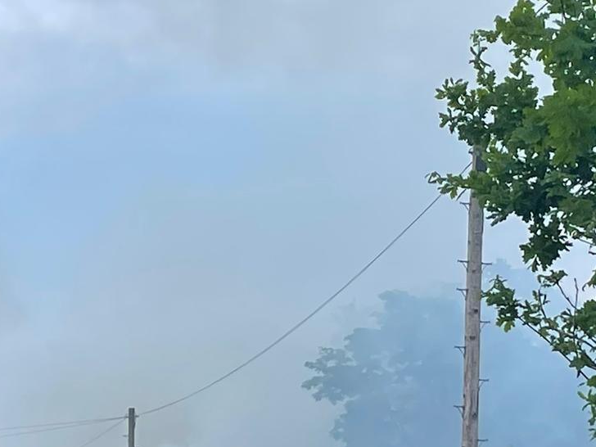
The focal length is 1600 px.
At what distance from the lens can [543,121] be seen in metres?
6.99

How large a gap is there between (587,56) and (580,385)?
147cm

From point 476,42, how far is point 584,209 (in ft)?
4.33

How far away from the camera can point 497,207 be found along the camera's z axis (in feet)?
24.5

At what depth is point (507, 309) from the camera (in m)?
7.65

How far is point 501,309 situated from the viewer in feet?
25.2

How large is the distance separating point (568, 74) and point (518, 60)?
2.57 feet

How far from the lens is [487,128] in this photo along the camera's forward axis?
783 centimetres

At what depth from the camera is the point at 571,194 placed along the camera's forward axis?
279 inches

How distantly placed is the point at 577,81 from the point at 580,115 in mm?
179

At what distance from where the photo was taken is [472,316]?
25.6 meters

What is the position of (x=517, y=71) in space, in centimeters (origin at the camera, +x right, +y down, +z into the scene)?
(104, -72, 767)

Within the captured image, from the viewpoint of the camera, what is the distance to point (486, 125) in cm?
787

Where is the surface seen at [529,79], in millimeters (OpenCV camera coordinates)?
(1093, -678, 7658)

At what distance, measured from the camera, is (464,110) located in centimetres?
792

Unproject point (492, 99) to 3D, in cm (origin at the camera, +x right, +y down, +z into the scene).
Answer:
(93, -59, 772)
